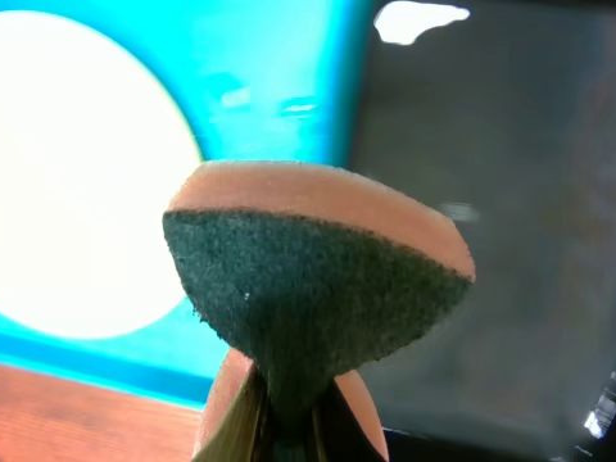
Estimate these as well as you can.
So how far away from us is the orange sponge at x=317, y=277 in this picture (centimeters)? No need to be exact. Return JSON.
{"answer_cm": 7}
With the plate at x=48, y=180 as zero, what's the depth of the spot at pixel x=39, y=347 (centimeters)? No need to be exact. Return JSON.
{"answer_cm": 6}
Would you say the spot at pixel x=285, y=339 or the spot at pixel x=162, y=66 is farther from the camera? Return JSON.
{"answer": "spot at pixel x=162, y=66"}
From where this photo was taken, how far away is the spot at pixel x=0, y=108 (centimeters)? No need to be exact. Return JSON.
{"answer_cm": 23}
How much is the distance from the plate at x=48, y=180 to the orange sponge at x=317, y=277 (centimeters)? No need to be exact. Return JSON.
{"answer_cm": 24}
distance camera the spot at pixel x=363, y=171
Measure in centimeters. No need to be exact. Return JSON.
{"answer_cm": 22}
